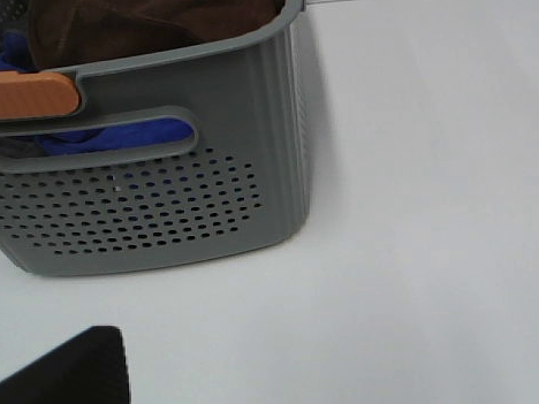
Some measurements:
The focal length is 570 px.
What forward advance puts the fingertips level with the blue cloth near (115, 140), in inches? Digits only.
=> 9.2
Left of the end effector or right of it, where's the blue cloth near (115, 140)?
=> left
